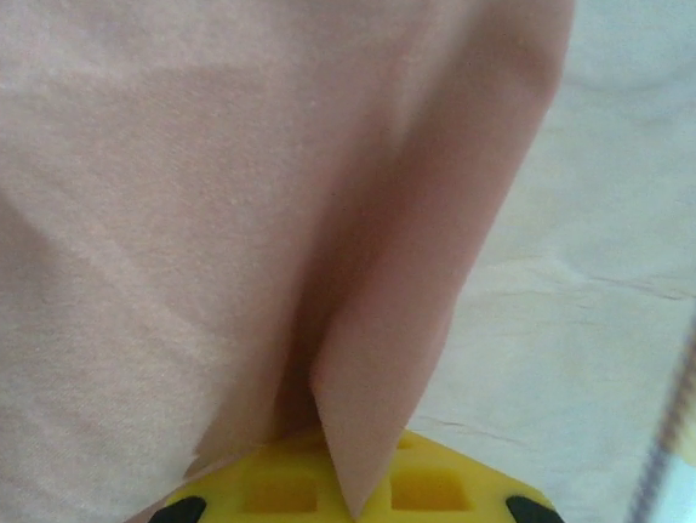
Please tell me the depth of the surface at [4, 86] as seen from the camera. (Unit: cm) Tell me briefly.
I'd say 10.4 cm.
How far does the surface at [103, 245] lie from the point of view of this shot? (Unit: cm) Tell me briefly.
It's roughly 12.2 cm from the lens.
What's the 3D distance the surface at [64, 170] to the surface at [623, 478]? (Unit: cm) Tell me briefly.
I'd say 32.1 cm.
Work out how far the surface at [249, 164] is from the camera's viewpoint. (Unit: cm) Tell me briefly.
The depth is 12.9 cm.
Determine whether the surface at [64, 170] is located at a distance greater than 20 cm from the camera. Write 1 for yes and 0 for no.
0
Judge whether the surface at [639, 289] lies more than 10 cm away from the camera. Write 1 for yes and 0 for no.
1
Which of the surface at [623, 478] and the surface at [560, 233] is at the greater distance from the camera? Tell me briefly.
The more distant is the surface at [623, 478].
